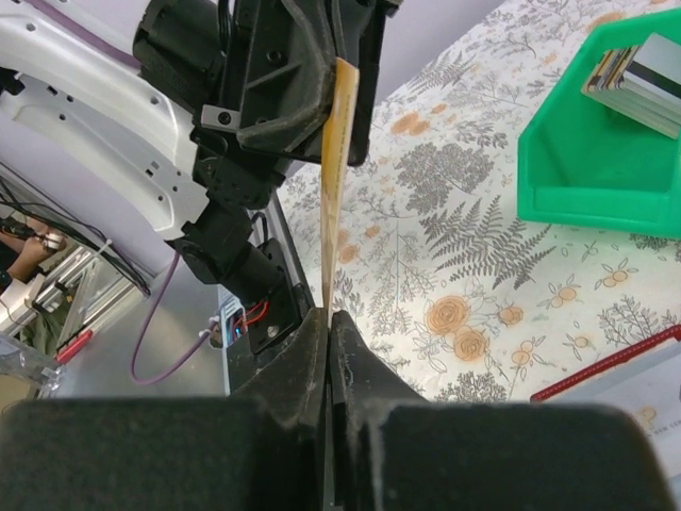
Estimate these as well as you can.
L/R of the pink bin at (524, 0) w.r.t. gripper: Not visible
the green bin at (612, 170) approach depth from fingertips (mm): 225
